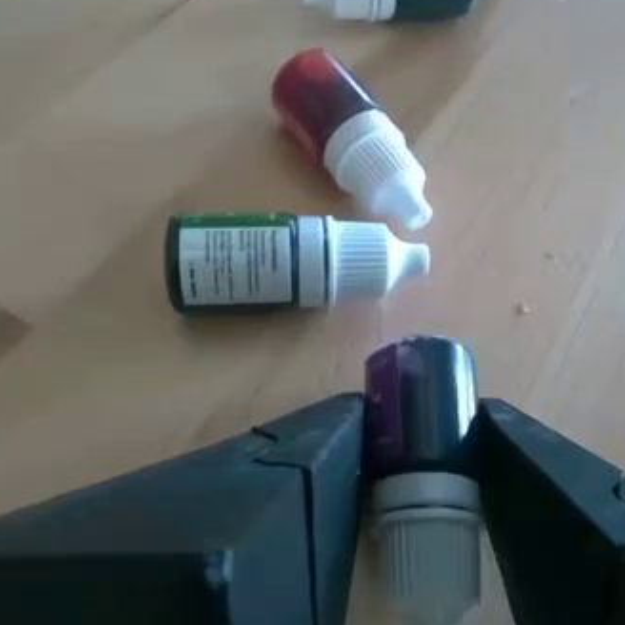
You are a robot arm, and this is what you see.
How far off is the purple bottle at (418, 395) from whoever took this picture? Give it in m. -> I'd estimate 0.096 m.
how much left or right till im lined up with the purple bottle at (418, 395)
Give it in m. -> From here, 0.003 m left.
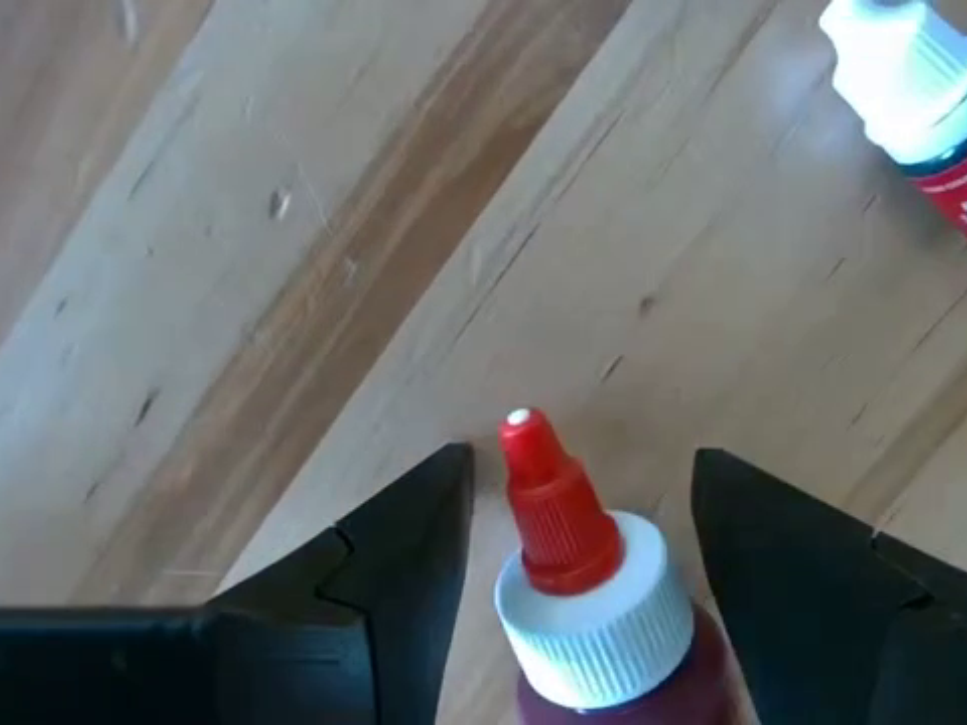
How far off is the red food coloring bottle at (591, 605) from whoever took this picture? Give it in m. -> I'd estimate 0.094 m.
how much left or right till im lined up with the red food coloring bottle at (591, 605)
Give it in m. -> From here, 0.002 m left.
